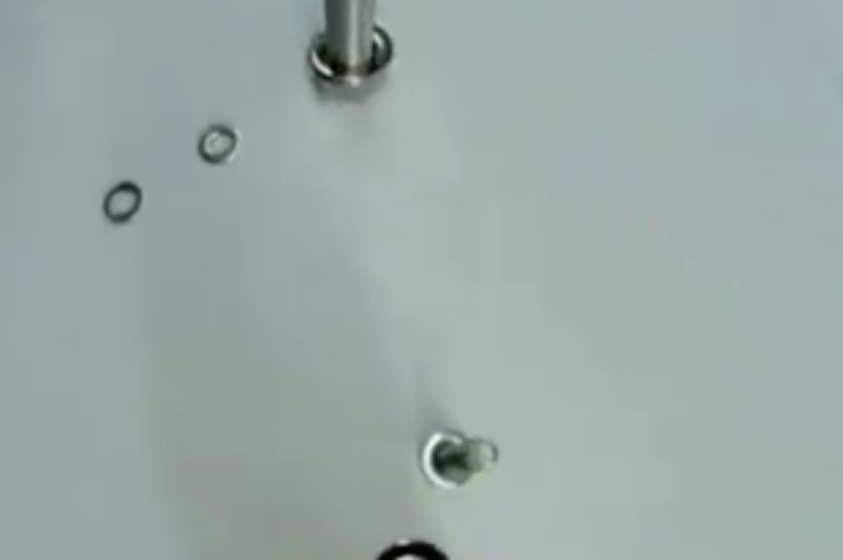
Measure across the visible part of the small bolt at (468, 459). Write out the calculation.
Real size ≈ 2.8 cm
Edge pixels: (420, 459), (496, 459)
Size in the image = 496 - 420 = 76 px
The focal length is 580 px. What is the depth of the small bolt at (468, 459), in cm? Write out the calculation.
Depth = focal length * real size / size in the image = 580 * 2.8 / 76 = 21.4 cm
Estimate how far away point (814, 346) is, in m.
0.223
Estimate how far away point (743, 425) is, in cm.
21.2
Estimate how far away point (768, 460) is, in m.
0.208
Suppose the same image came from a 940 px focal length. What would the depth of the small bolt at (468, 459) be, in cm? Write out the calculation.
Depth = focal length * real size / size in the image = 940 * 2.8 / 76 = 34.6 cm
